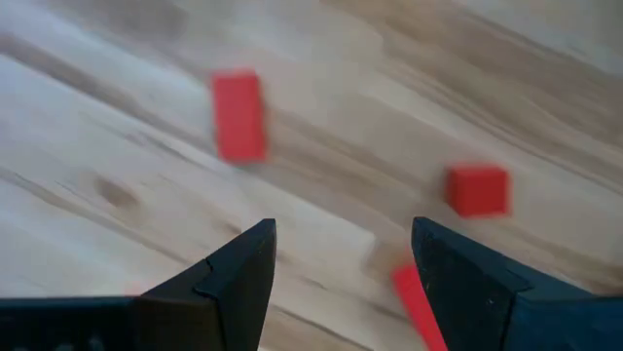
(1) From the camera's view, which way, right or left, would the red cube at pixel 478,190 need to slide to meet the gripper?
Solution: left
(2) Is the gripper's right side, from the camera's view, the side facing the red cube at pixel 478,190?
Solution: yes
